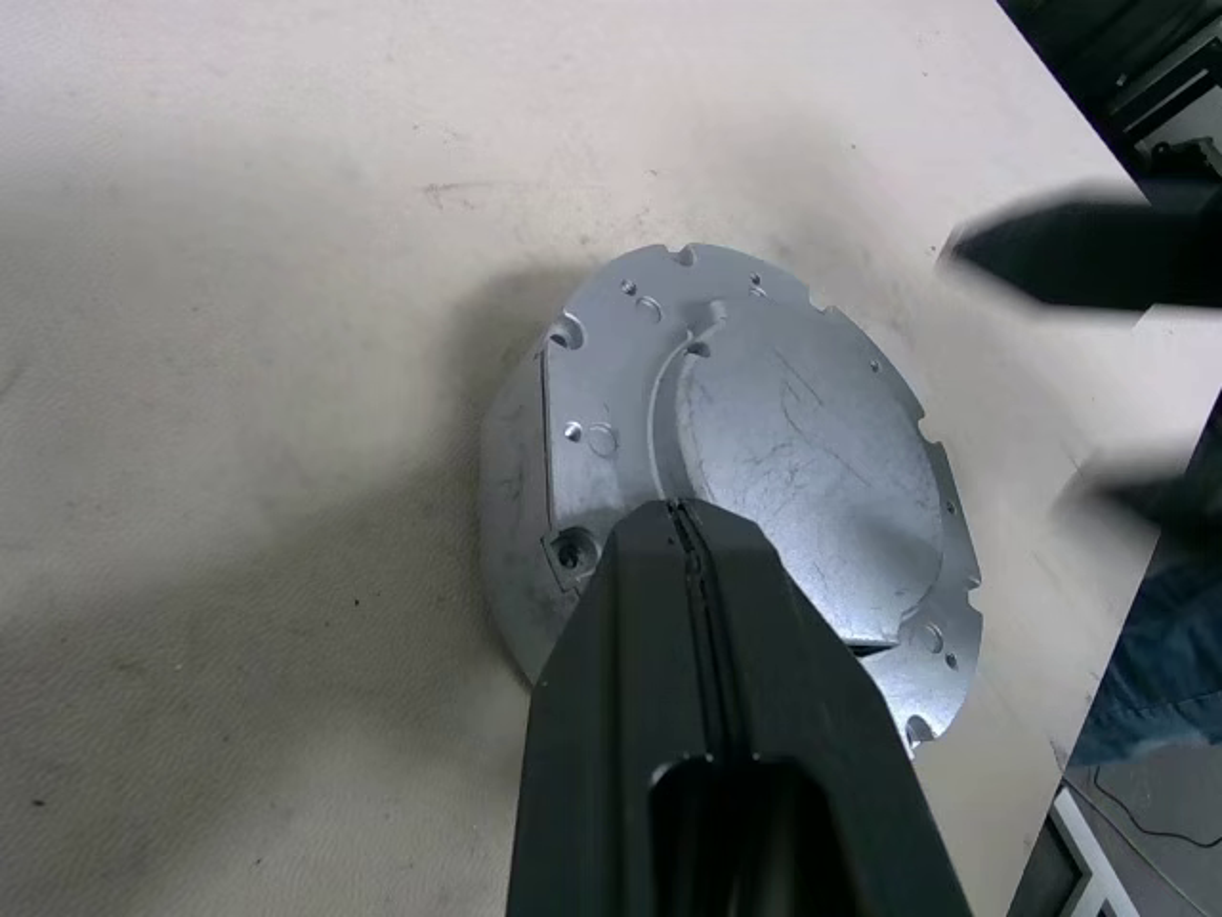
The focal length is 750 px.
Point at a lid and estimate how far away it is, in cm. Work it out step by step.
Location: (795, 430)
Endpoints: (482, 440), (967, 524)
Size in pixels = sqrt((967 - 482)**2 + (524 - 440)**2) = 492 px
Actual size ~ 8.8 cm
Depth = focal length * actual size / size in pixels = 750 * 8.8 / 492 = 13.4 cm
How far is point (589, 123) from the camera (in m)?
0.19
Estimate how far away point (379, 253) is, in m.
0.14
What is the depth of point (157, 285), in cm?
11.5
